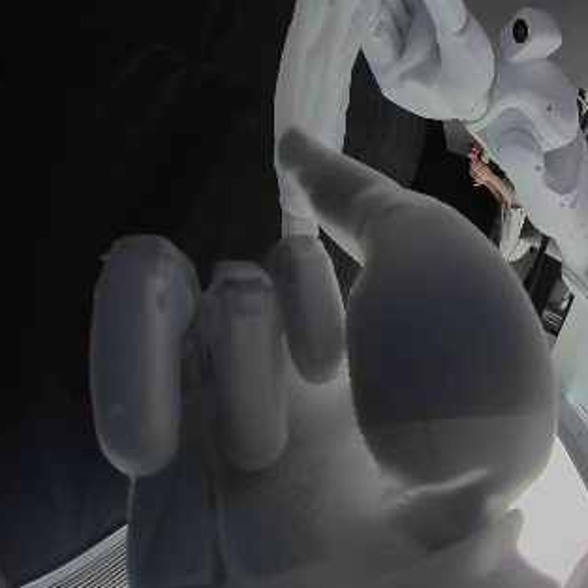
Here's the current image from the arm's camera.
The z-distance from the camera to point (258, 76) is 55.2 cm.
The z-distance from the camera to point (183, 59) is 40.2 cm.
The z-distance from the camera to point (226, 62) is 47.3 cm.
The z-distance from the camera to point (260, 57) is 52.6 cm.
